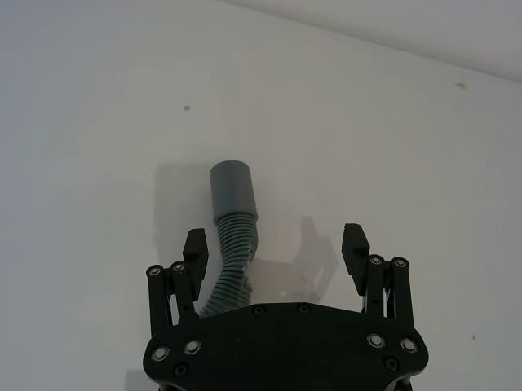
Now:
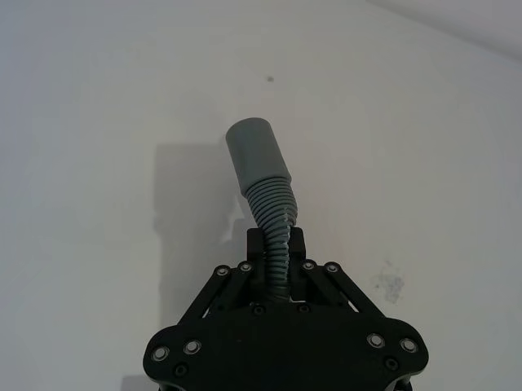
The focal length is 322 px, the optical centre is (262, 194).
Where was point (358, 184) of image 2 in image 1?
[276, 202]
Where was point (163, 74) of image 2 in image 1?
[80, 113]
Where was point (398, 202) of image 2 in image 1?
[316, 215]
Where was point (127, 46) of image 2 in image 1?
[43, 88]
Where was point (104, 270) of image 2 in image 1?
[13, 323]
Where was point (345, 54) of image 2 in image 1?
[264, 74]
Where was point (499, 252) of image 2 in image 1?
[417, 252]
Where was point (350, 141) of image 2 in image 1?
[268, 159]
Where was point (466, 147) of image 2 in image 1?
[383, 152]
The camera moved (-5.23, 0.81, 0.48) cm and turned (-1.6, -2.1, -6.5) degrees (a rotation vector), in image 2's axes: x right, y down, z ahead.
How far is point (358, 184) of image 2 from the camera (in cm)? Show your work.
Match in image 1: (276, 202)
Lens distortion: small
With the camera's turn undone = (276, 202) rotated by (1.6, 2.1, 6.5) degrees = (287, 195)
Shift in x = 287 − 358 = -71 px
Pixels from centre = 287 − 262 = 25 px
Depth = (focal length × move right − pixels from centre × move ahead) ÷ shift = (322 × (-5.23) − 25 × 0.48) ÷ (-71) = (-1684.06 − 12) ÷ (-71) = -1696.06 ÷ (-71) = 23.9 cm
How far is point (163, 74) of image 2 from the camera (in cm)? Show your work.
Match in image 1: (80, 113)
Lens distortion: small
With the camera's turn undone = (80, 113) rotated by (1.6, 2.1, 6.5) degrees = (104, 86)
Shift in x = 104 − 163 = -59 px
Pixels from centre = 104 − 262 = -158 px
Depth = (focal length × move right − pixels from centre × move ahead) ÷ shift = (322 × (-5.23) − (-158) × 0.48) ÷ (-59) = (-1684.06 − (-75.84)) ÷ (-59) = -1608.22 ÷ (-59) = 27.3 cm
